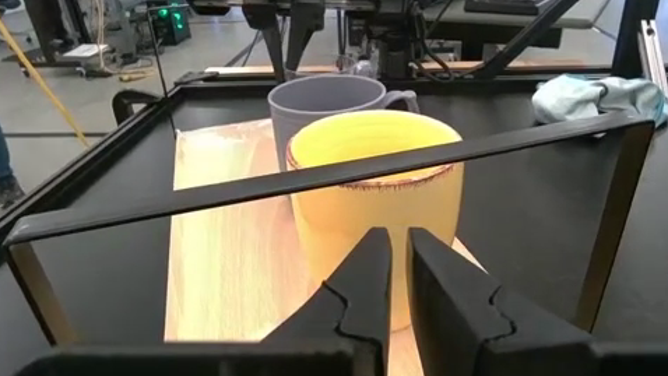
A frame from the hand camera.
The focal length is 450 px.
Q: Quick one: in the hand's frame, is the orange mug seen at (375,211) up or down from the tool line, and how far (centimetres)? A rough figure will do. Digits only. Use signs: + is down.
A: 3
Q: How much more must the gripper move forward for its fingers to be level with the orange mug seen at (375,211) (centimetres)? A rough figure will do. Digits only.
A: 8
